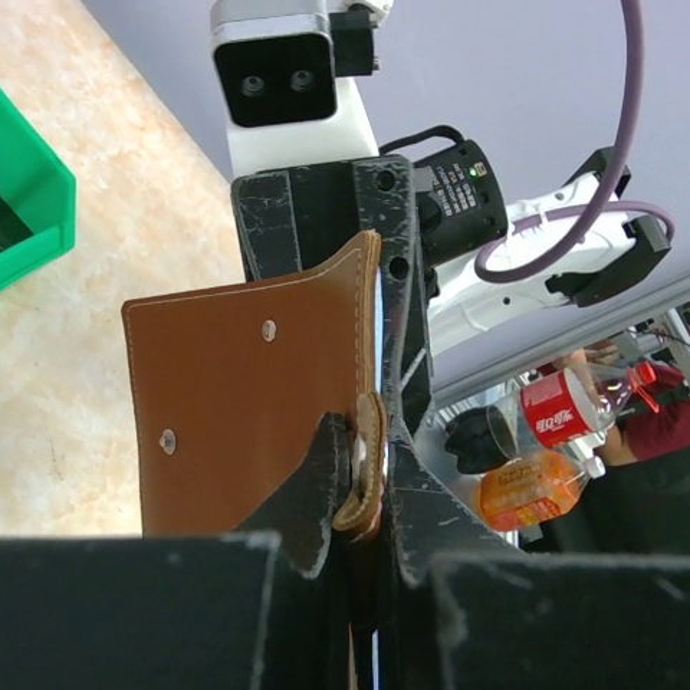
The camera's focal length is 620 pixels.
The gap between the jaw tips and the card holder at (250, 352) is about 1.4 inches.
